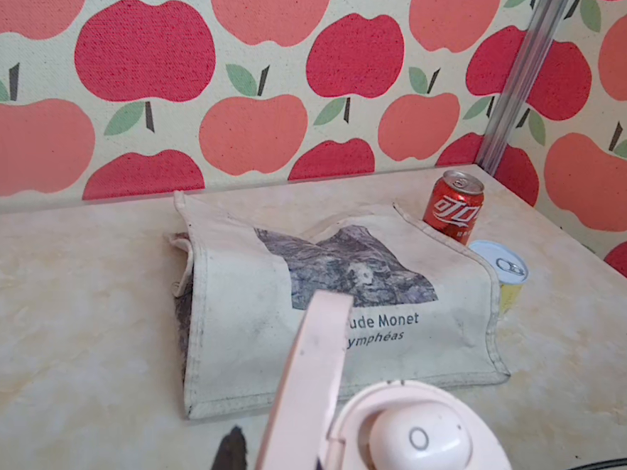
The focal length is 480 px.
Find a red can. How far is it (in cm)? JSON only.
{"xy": [456, 197], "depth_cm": 62.1}
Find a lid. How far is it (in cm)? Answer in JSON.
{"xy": [495, 253], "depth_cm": 61.2}
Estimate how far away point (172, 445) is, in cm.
41.0
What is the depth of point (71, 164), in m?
0.669
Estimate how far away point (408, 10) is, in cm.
78.1
